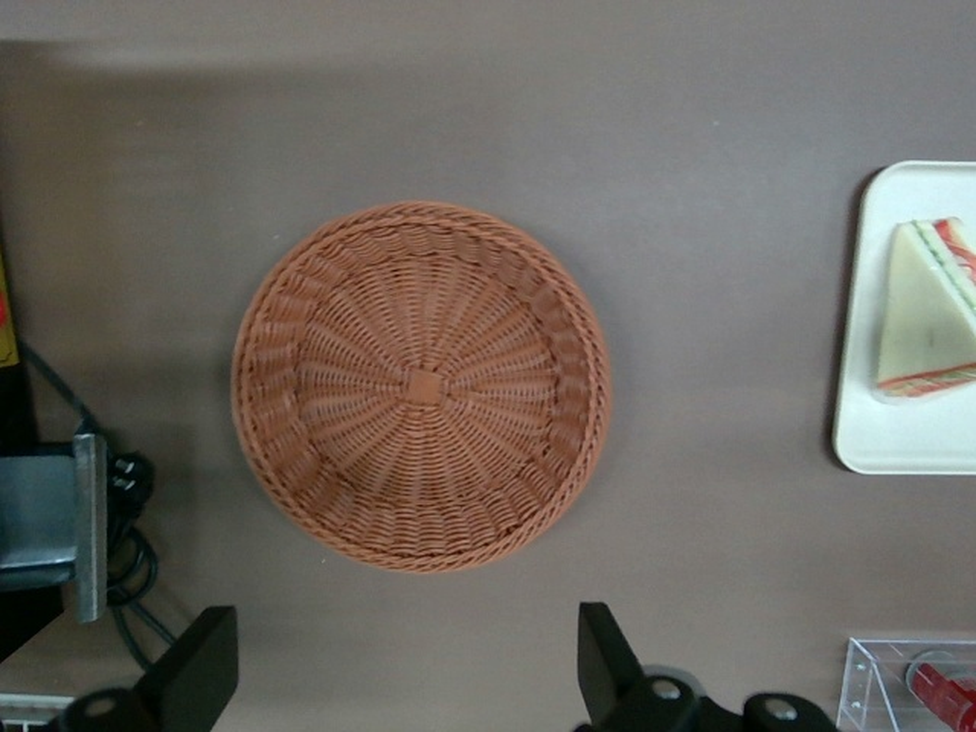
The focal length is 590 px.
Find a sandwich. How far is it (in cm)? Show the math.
Position in the image: (927, 314)
Edge pixels: (925, 221), (925, 394)
Apparent size = 394 - 221 = 173 px
Real size: about 14.3 cm
Depth = focal length * real size / apparent size = 590 * 14.3 / 173 = 48.8 cm
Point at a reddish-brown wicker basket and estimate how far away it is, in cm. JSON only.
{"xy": [420, 385], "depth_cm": 49.7}
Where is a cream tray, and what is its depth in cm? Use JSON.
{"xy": [863, 382], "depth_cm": 51.0}
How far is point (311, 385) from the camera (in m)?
0.497
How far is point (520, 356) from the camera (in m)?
0.493
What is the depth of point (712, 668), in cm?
56.3
